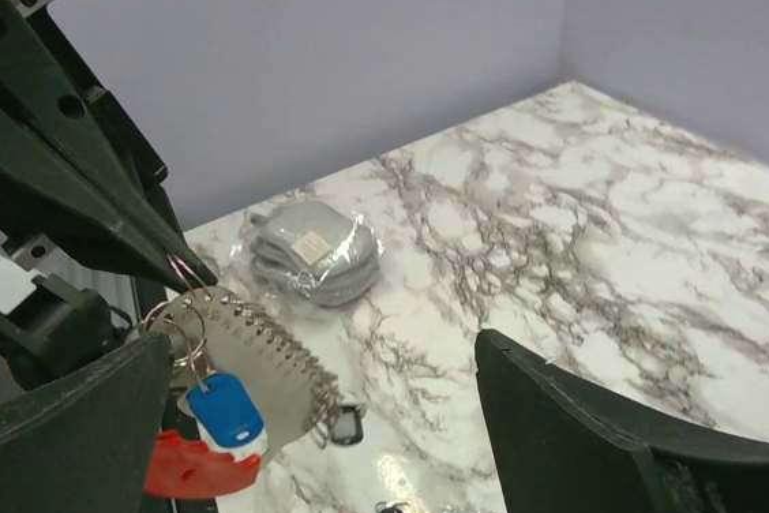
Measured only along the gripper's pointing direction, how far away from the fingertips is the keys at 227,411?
Approx. 1.0 cm

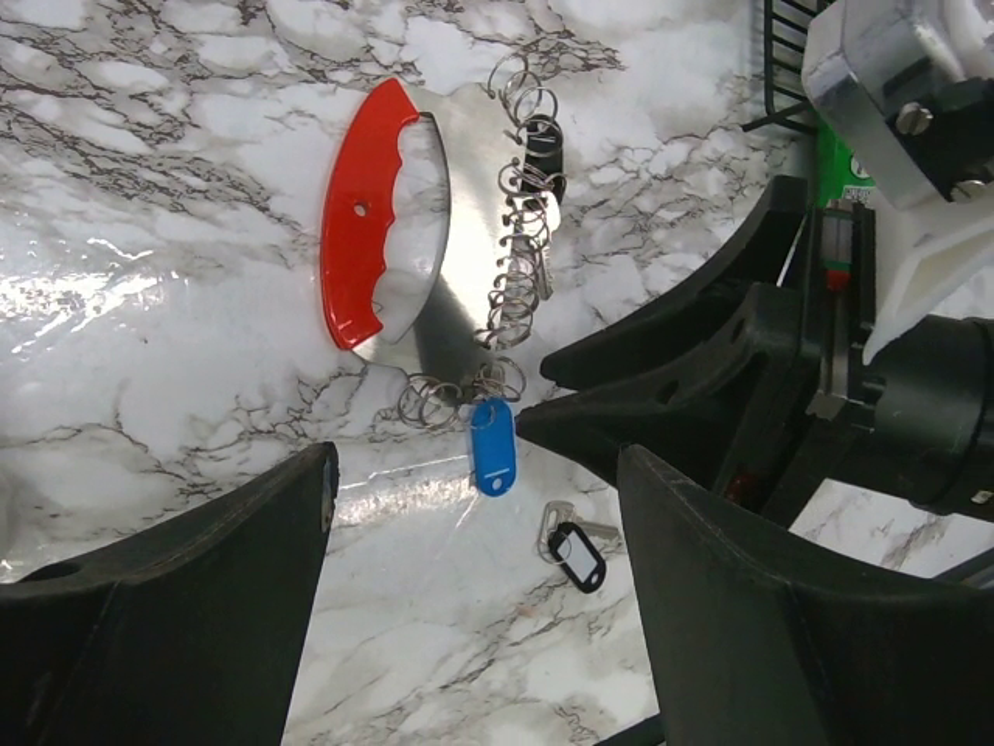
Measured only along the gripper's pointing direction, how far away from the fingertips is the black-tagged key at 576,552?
Approx. 5.6 cm

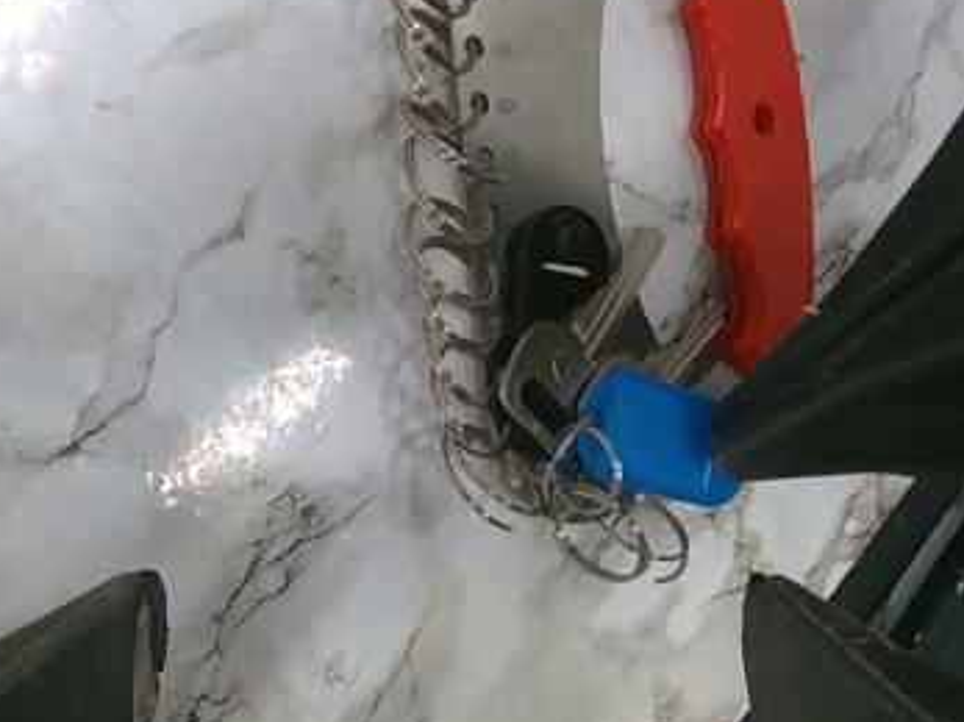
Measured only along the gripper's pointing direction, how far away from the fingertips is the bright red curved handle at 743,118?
Approx. 12.5 cm

